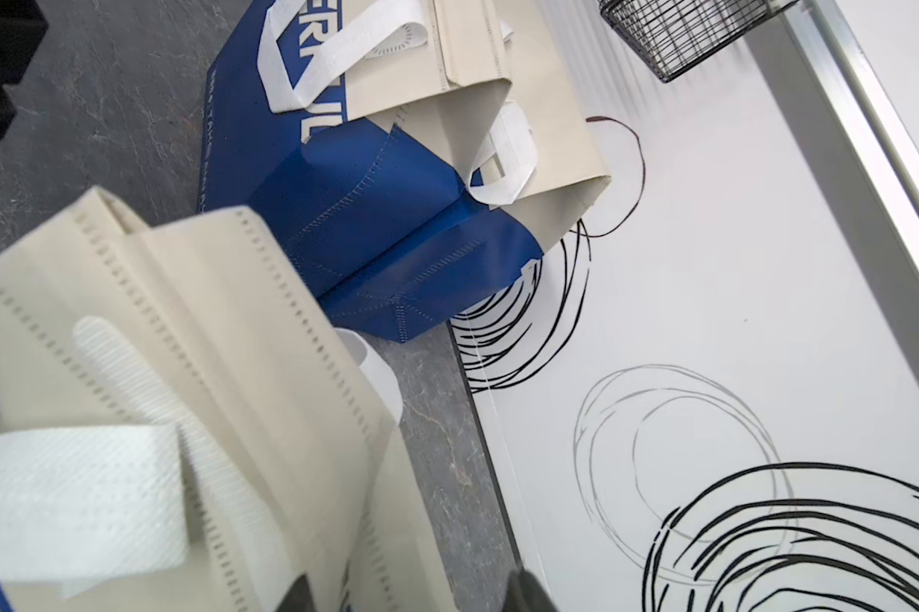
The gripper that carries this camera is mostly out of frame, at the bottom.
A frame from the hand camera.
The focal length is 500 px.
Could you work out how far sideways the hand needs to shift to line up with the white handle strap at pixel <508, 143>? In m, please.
0.060 m right or so.

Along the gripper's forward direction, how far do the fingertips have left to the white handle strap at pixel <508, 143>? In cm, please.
About 29.8 cm.

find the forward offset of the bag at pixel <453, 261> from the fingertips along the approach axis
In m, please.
That'd be 0.324 m.

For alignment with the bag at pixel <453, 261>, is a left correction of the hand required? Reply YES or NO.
NO

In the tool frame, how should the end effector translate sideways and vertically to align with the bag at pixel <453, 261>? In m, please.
The gripper should go 0.027 m right and 0.063 m down.

